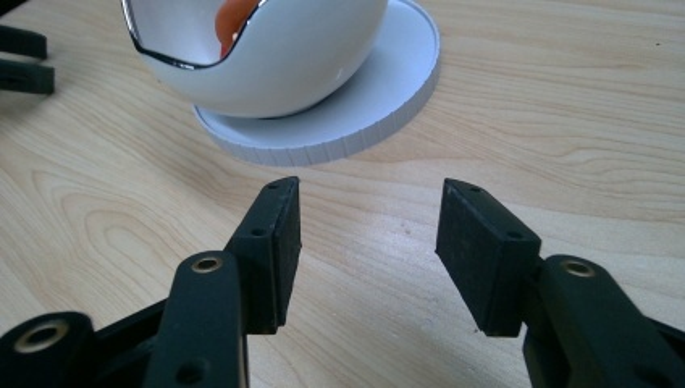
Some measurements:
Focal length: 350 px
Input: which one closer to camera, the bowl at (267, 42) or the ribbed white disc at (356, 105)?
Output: bowl
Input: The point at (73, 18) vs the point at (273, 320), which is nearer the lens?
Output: point at (273, 320)
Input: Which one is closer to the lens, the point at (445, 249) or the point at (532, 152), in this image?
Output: point at (445, 249)
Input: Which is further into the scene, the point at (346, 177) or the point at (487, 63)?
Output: point at (487, 63)
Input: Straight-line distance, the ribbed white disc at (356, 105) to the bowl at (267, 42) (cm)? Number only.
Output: 7.1
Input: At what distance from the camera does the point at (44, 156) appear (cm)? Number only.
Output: 25.1
